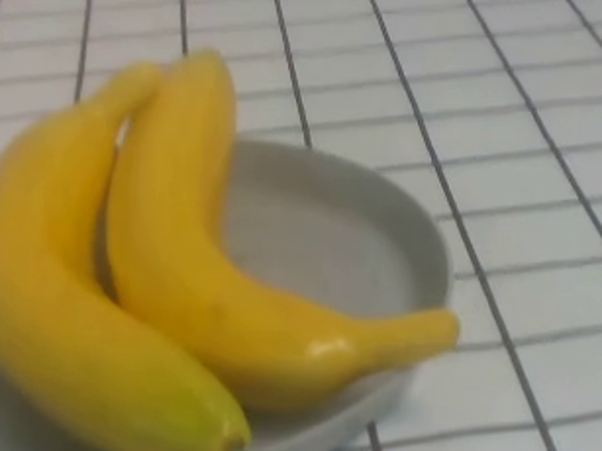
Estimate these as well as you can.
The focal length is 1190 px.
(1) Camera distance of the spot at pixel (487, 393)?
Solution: It's roughly 351 millimetres from the lens.
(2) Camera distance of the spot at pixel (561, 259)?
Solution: It's roughly 408 millimetres from the lens.
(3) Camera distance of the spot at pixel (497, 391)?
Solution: It's roughly 351 millimetres from the lens.
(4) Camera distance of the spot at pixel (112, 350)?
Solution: It's roughly 314 millimetres from the lens.
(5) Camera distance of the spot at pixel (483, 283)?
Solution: It's roughly 400 millimetres from the lens.
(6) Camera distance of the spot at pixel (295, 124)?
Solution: It's roughly 509 millimetres from the lens.
